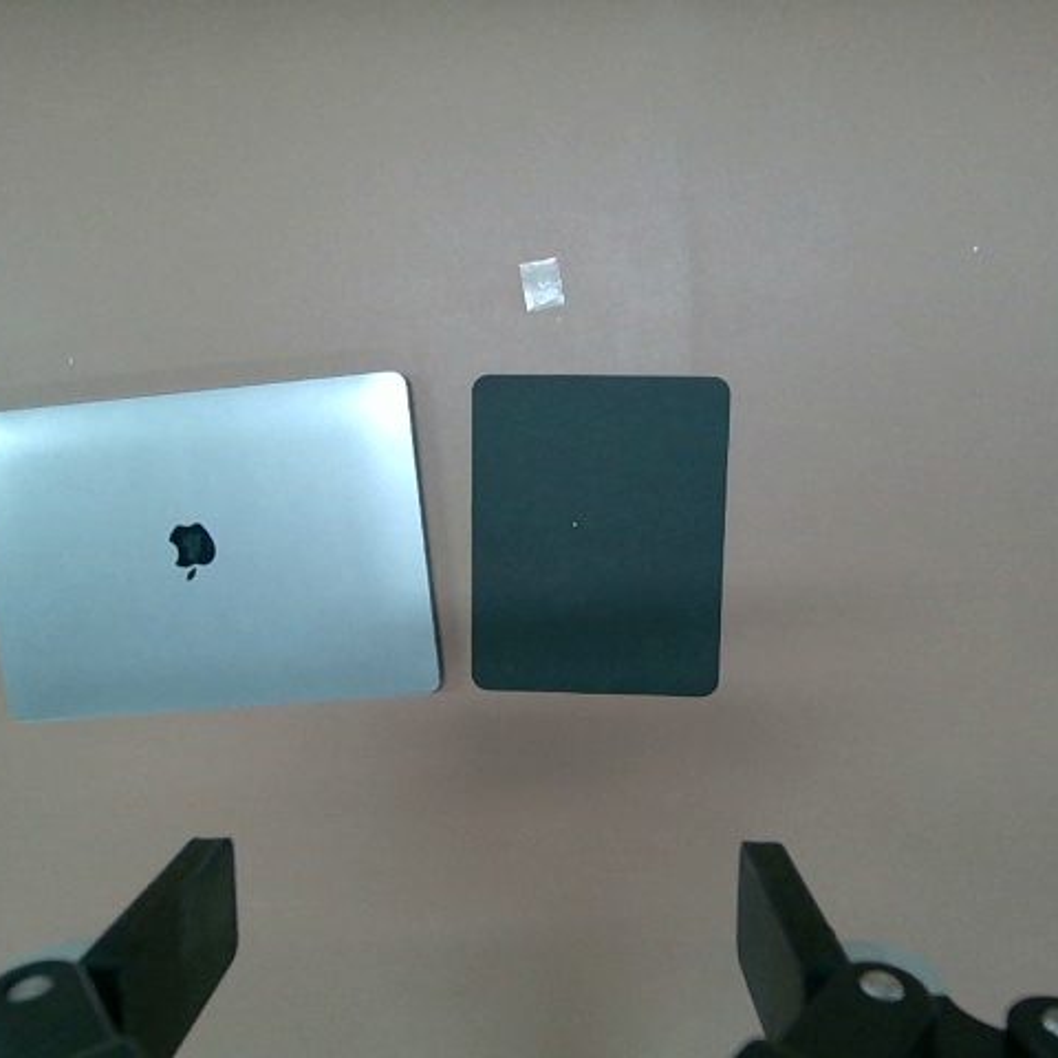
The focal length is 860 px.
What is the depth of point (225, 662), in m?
0.576
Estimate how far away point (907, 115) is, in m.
0.511
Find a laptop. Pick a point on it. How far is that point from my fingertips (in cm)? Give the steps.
Where the fingertips would meet: pixel (488, 861), depth ≈ 16.4 cm
Laptop: pixel (214, 549), depth ≈ 56.4 cm
Ahead = object depth - fingertip depth = 56.4 - 16.4 = 40.0 cm
Right of the fingertips ≈ -20.7 cm
Down from the fingertips ≈ -5.5 cm
Distance = √(ahead² + right² + down²) = √(40.0² + (-20.7)² + (-5.5)²) = 45.4 cm
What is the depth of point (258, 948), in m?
0.619
